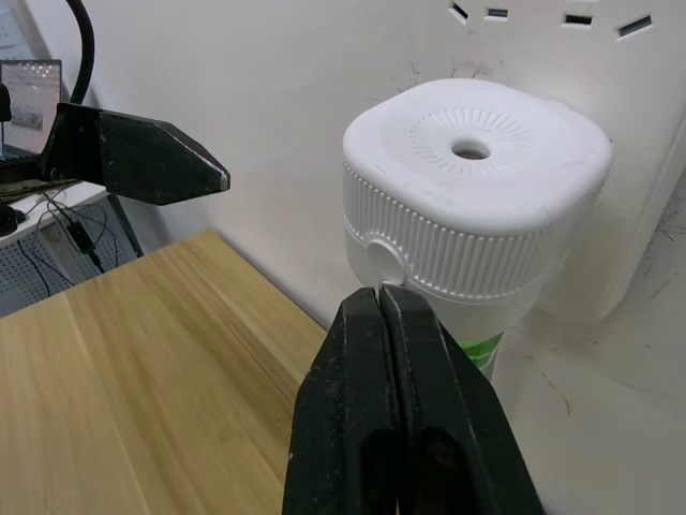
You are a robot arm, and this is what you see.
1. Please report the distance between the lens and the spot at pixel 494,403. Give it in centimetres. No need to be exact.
6
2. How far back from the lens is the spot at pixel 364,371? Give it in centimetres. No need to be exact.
7
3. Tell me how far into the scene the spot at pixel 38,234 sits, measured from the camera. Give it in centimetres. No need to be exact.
83
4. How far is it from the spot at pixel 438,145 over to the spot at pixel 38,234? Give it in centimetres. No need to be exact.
96
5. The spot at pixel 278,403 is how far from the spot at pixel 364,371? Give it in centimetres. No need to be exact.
31
